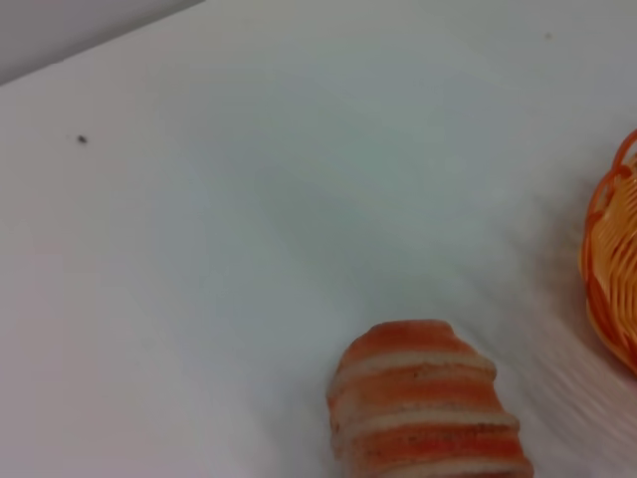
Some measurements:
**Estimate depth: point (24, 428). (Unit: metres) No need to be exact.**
0.22

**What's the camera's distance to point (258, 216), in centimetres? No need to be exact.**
28

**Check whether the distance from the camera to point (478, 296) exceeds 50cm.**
nope

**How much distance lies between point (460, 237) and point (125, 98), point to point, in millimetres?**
181

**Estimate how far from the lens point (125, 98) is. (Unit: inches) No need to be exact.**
12

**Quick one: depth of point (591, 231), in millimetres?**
244

